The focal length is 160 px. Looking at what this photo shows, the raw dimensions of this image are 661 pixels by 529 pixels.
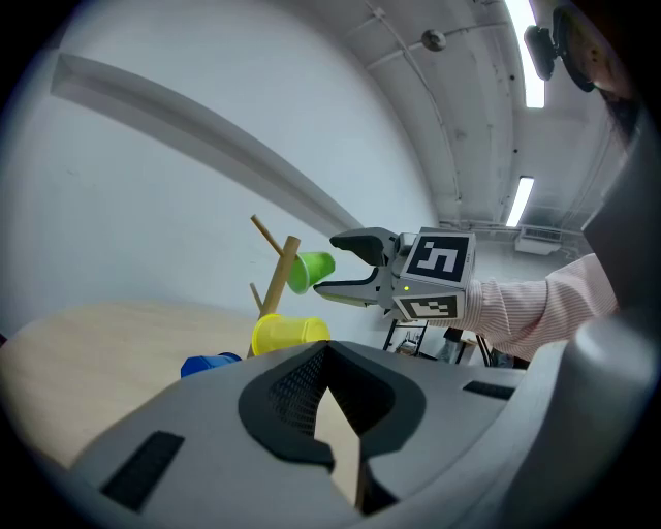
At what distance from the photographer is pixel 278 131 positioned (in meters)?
0.575

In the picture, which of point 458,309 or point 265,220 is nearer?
point 458,309

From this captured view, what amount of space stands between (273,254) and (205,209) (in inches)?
15.80

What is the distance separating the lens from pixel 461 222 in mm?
2688

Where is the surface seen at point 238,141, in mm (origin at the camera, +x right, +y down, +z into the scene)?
(-396, -538, 547)

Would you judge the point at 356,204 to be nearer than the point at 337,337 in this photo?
Yes

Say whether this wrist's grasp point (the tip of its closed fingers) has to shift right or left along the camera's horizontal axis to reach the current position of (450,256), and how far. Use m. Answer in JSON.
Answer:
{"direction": "right", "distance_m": 0.107}

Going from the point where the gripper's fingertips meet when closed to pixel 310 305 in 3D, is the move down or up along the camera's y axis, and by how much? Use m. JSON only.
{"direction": "down", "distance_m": 0.255}

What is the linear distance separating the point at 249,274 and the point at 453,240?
2.640 feet

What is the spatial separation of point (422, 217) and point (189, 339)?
8.783 ft

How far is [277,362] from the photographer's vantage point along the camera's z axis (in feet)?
0.246

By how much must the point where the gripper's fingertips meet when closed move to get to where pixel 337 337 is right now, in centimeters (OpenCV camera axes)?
(9.0, 62.2, 116.3)

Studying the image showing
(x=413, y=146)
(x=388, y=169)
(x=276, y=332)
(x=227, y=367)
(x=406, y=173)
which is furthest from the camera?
(x=413, y=146)

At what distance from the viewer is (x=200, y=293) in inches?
23.13

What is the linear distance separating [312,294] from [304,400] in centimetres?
97.7

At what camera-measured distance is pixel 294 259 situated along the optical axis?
0.238 meters

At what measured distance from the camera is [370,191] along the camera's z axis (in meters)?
1.090

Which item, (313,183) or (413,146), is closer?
(313,183)

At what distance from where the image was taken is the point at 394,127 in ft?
4.306

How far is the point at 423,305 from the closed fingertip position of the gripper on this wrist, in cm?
8.9

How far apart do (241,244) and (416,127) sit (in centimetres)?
234.8

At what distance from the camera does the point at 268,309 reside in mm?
207

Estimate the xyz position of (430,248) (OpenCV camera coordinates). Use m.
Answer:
(0.106, -0.012, 0.141)

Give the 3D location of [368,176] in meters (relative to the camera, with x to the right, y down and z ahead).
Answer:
(0.313, -0.622, 1.056)

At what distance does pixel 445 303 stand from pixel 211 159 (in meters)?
0.899

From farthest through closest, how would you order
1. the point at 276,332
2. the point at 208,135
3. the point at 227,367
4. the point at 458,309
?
the point at 208,135
the point at 276,332
the point at 458,309
the point at 227,367

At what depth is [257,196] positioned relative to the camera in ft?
2.353
